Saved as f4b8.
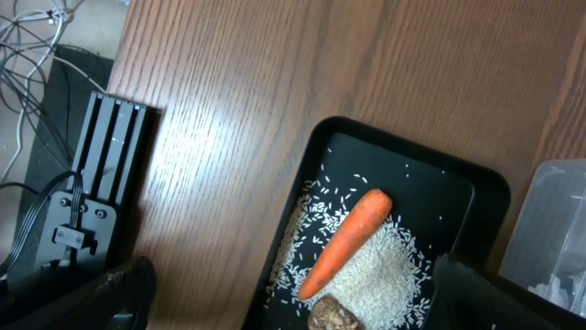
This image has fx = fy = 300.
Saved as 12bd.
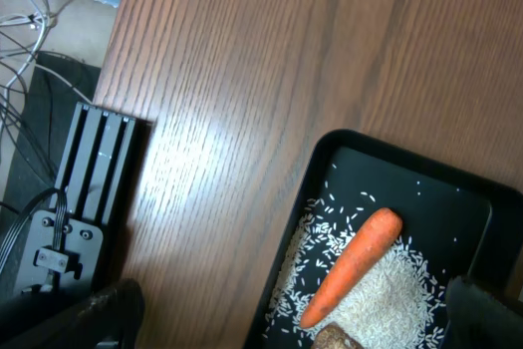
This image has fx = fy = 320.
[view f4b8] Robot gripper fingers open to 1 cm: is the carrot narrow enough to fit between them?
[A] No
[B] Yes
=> [A]
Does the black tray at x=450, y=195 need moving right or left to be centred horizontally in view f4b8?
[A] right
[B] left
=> [B]
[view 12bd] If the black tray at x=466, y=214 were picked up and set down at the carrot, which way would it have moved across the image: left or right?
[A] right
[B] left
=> [B]
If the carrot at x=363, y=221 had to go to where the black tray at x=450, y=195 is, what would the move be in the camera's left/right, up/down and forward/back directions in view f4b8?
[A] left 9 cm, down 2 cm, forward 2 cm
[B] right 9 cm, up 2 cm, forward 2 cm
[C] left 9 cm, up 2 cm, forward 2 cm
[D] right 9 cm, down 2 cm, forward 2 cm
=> [B]
